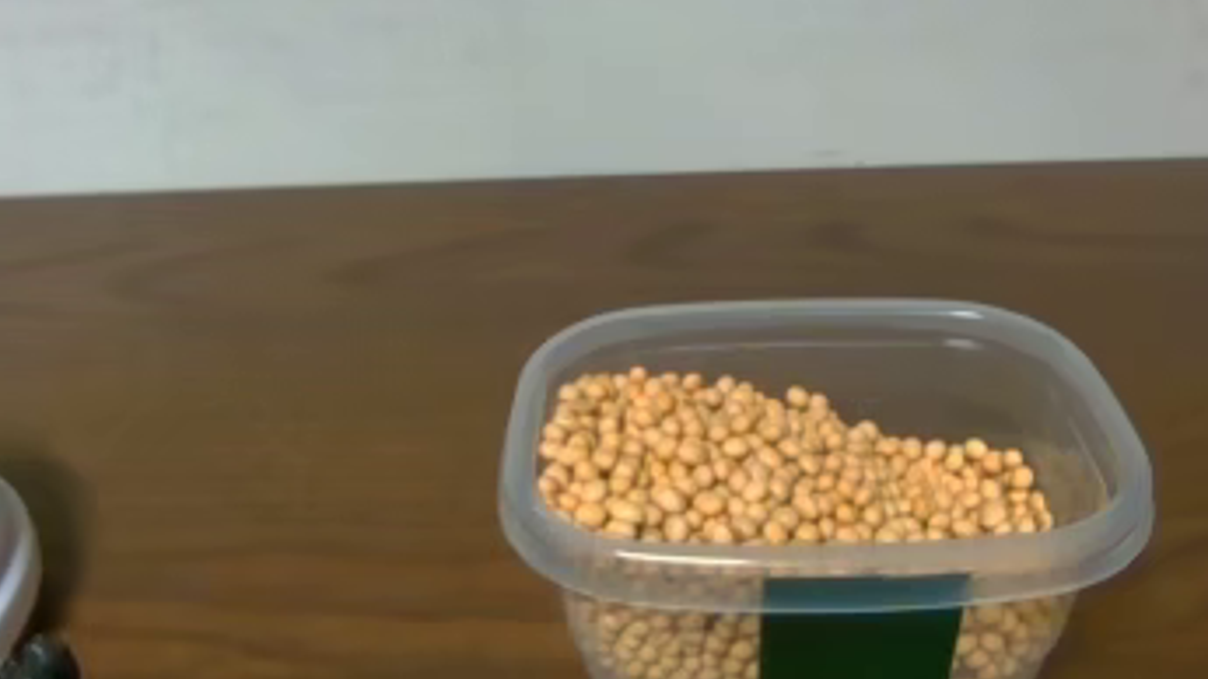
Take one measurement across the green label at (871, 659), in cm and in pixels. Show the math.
Physical size ≈ 4.4 cm
Opposite edges: (761, 659), (950, 659)
Size in pixels = 950 - 761 = 189 px
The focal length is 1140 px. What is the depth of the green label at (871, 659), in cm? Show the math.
Distance from the camera = focal length · physical size / size in pixels = 1140 · 4.4 / 189 = 26.5 cm
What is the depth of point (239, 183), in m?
0.606
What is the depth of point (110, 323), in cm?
49.9
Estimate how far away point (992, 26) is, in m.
0.566
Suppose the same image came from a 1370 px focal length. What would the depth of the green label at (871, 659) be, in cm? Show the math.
Distance from the camera = focal length · physical size / size in pixels = 1370 · 4.4 / 189 = 31.9 cm
